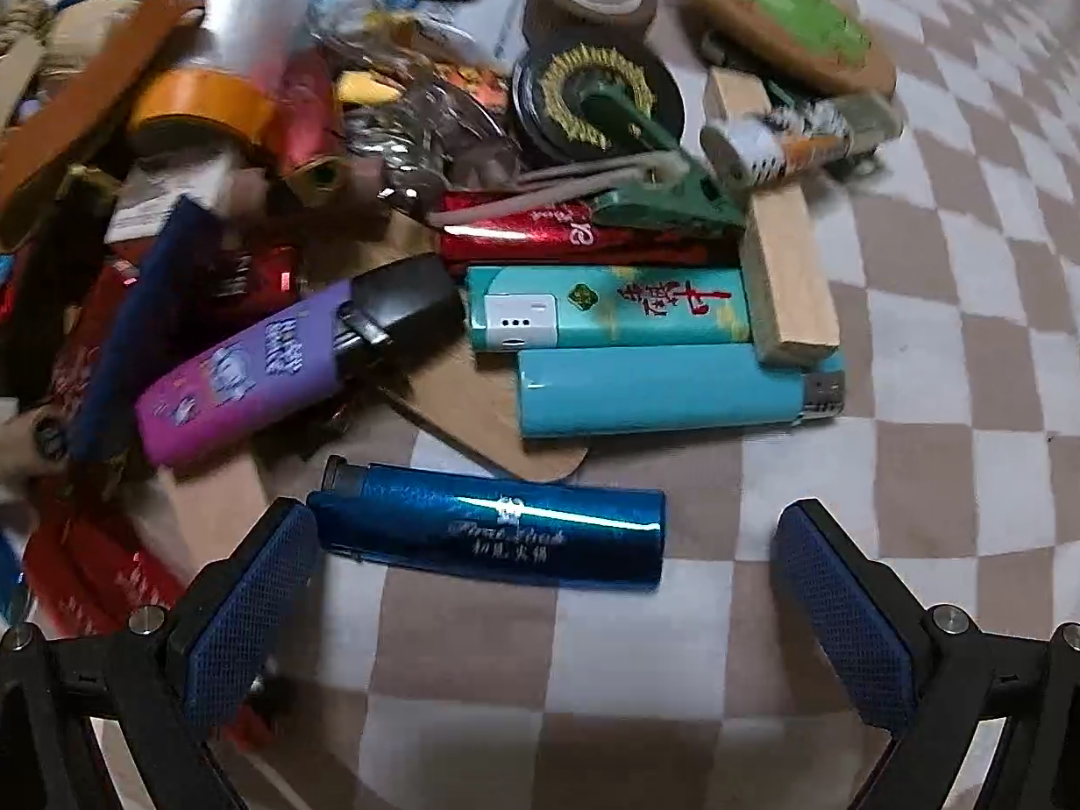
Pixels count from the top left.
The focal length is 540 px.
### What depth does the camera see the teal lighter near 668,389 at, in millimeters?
It's 127 millimeters away.

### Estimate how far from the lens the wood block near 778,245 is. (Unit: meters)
Somewhere near 0.132 meters.

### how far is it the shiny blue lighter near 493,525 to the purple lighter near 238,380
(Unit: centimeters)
Roughly 6.9 centimeters in a straight line.

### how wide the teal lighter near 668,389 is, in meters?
roughly 0.021 meters

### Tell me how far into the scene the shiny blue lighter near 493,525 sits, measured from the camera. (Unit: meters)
Roughly 0.117 meters from the viewpoint.

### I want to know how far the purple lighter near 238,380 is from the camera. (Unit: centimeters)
Its depth is about 11.4 centimeters.

